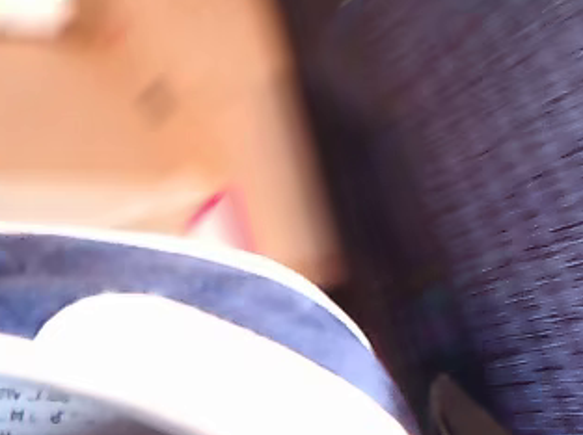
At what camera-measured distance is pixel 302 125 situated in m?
0.449

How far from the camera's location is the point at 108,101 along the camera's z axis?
441 millimetres

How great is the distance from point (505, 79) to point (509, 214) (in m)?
0.055

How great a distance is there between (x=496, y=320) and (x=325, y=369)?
0.245m

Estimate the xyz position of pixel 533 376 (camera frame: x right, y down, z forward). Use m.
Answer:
(0.089, 0.059, 0.305)

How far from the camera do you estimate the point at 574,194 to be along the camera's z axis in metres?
0.297

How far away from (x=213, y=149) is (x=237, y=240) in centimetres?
4.9

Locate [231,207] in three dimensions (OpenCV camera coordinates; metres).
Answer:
(-0.027, -0.005, 0.396)

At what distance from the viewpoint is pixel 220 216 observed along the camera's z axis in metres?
0.399

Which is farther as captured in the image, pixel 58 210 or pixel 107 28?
pixel 107 28

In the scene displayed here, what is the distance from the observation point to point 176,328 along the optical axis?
9.2 cm

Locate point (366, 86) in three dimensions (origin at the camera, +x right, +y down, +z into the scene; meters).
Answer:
(0.037, -0.065, 0.416)

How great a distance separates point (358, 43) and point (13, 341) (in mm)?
357

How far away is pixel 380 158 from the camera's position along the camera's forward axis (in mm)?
400

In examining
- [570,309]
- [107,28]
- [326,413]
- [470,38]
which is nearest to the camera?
[326,413]

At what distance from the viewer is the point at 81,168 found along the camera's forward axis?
0.368 m

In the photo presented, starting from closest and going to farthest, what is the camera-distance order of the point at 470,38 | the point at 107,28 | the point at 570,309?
the point at 570,309, the point at 470,38, the point at 107,28

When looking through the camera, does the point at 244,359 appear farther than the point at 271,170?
No

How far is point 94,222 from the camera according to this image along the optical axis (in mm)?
383

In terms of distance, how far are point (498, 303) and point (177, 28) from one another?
0.259m

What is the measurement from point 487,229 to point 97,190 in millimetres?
165

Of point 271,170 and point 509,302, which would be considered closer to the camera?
point 509,302

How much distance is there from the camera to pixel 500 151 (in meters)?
0.331
